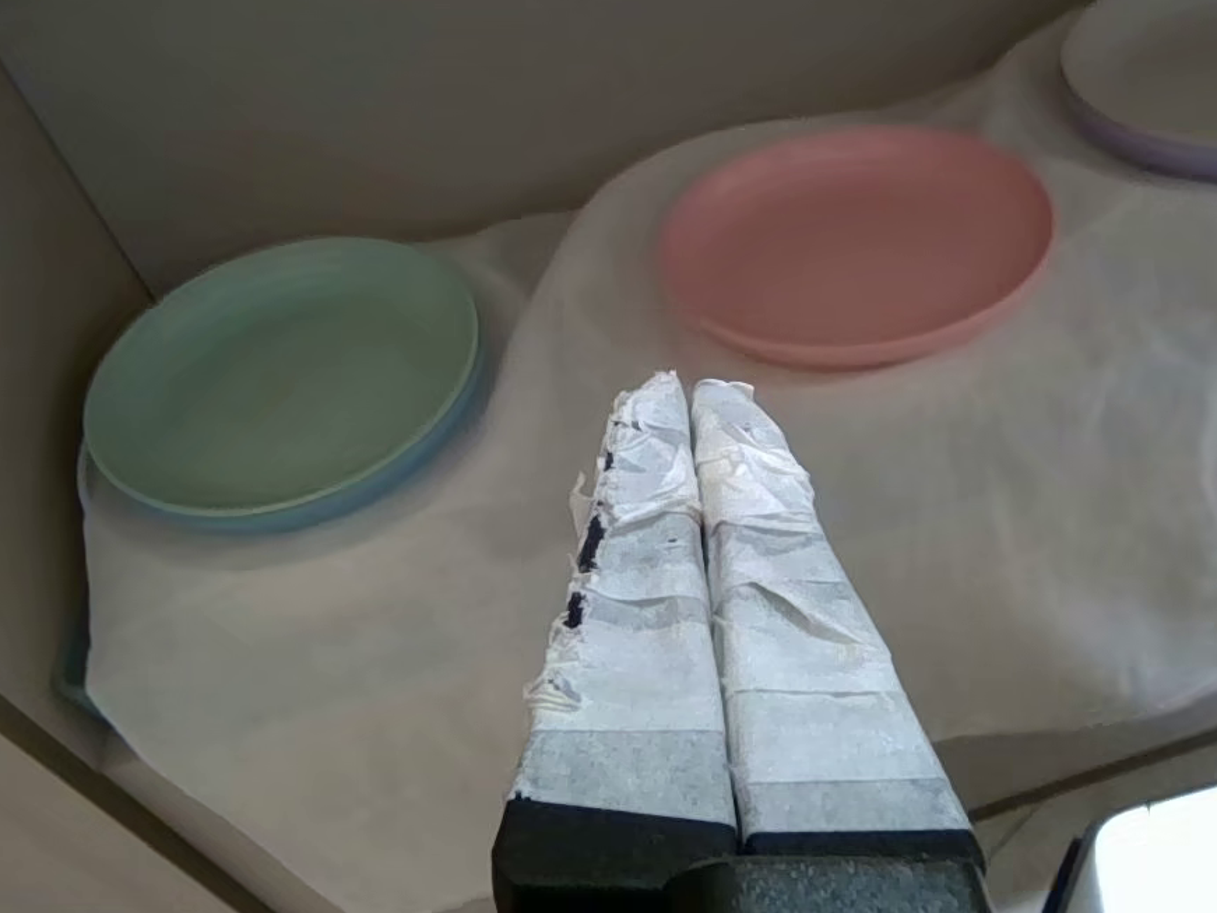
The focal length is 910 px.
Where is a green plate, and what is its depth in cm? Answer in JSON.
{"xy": [291, 372], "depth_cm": 48.8}
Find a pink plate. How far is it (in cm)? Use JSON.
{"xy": [855, 246], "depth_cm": 49.1}
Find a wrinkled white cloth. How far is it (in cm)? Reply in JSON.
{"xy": [1185, 473], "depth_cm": 44.2}
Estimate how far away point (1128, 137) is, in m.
0.461
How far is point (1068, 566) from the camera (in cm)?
45.9
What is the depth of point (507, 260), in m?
0.564
